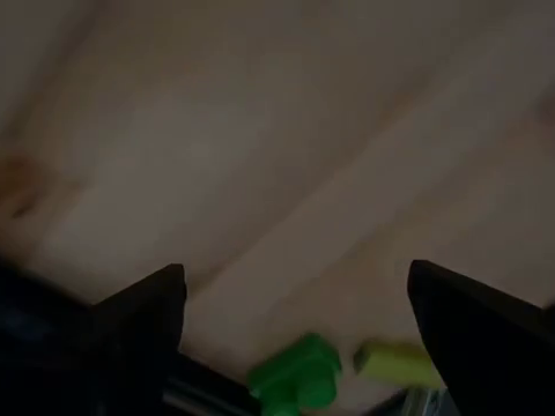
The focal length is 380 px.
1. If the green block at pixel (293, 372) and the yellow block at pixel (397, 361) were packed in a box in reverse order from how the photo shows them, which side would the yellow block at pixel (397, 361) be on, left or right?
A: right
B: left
B
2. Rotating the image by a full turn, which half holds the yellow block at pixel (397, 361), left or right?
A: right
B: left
A
